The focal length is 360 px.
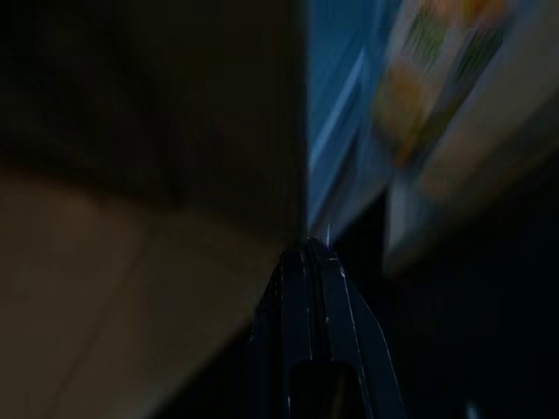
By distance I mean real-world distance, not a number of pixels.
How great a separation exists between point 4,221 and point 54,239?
14.0 cm

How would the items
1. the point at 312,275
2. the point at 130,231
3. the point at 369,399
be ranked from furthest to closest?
the point at 130,231
the point at 312,275
the point at 369,399

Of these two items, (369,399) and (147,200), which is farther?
(147,200)

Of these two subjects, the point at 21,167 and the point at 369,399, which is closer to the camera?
the point at 369,399

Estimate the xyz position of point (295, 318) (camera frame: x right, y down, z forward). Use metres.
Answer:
(0.002, 0.023, 0.074)

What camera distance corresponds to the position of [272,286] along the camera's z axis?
0.295 feet

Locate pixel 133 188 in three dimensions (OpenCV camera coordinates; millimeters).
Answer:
(-350, -44, 819)

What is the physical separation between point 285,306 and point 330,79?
1.552 feet

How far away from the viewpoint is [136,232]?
32.84 inches

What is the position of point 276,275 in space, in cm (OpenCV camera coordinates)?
(-0.2, 1.7, 9.0)

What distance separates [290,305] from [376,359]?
0.021 m

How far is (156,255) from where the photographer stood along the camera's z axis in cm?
81.7

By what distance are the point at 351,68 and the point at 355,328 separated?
1.630ft

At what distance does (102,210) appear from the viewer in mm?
851

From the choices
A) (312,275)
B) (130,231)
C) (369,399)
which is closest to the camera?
(369,399)

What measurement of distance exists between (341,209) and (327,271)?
695 millimetres

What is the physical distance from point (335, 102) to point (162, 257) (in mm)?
542

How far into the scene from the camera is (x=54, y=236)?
0.841 m

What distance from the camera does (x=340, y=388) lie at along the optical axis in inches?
2.53

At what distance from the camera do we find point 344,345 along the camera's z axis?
68mm

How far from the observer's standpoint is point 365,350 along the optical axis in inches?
2.63

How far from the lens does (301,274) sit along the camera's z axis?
0.283 ft
